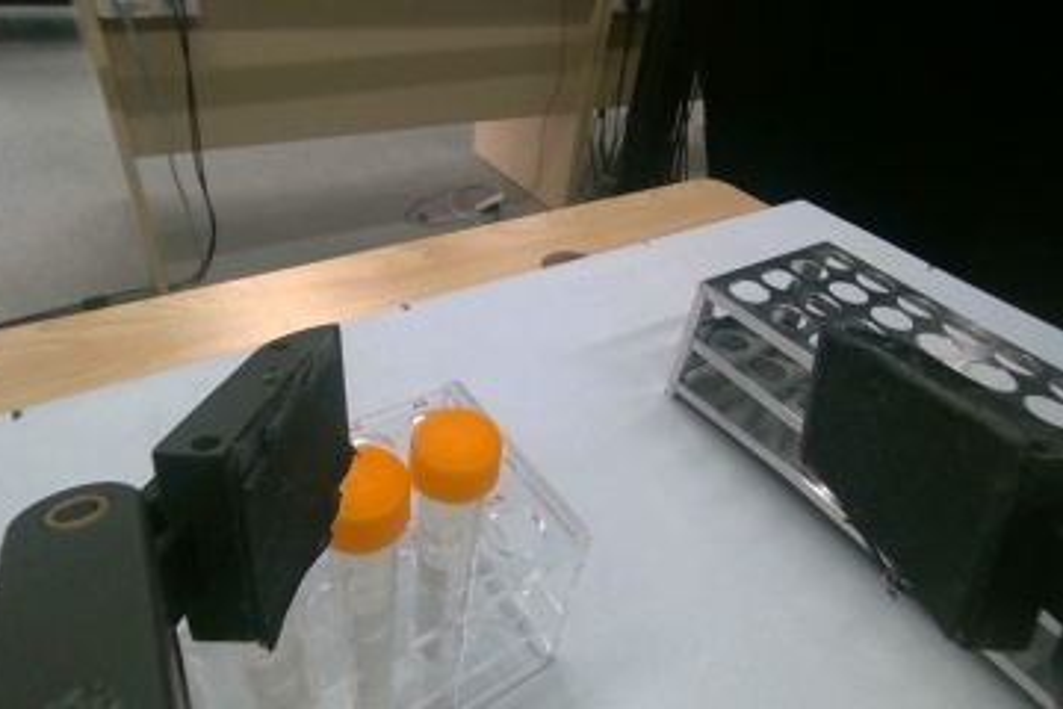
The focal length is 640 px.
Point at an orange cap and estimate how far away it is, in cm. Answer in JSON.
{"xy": [456, 438], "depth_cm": 14.5}
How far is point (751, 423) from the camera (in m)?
0.310
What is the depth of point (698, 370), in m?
0.333
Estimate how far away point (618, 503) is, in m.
0.289
